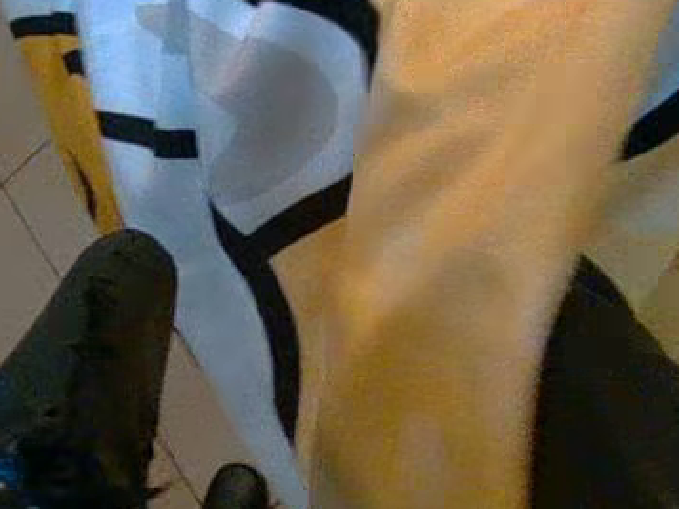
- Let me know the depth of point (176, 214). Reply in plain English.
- 17.1 cm.
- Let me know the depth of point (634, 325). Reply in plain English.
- 8.2 cm.
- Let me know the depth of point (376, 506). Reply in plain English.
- 9.2 cm.
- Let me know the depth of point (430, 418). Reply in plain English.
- 8.5 cm.
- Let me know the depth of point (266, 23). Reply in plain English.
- 12.1 cm.
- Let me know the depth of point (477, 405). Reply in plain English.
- 8.0 cm.
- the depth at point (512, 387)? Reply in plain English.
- I'd estimate 7.7 cm.
